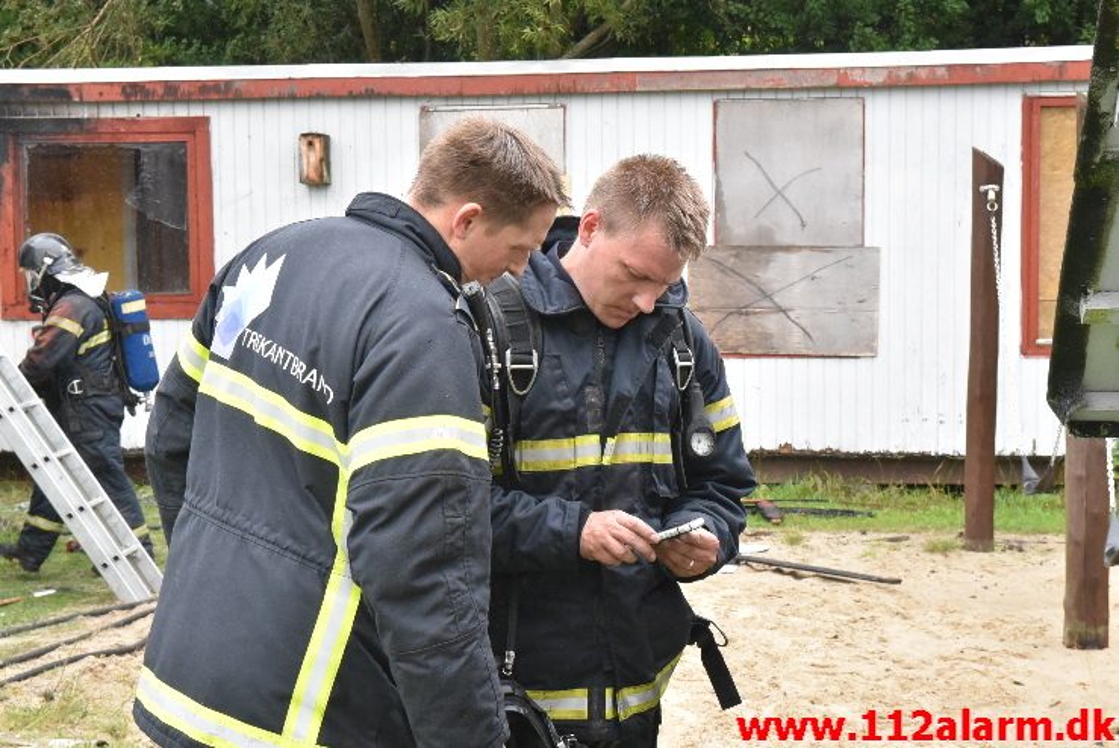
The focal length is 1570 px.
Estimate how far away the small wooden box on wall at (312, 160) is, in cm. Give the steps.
Endpoints: (314, 132), (315, 187)
Physical size ~ 39.7 cm
Size in the image = sqrt((315 - 314)**2 + (187 - 132)**2) = 55 px
Depth = focal length * physical size / size in the image = 1570 * 39.7 / 55 = 1133.3 cm
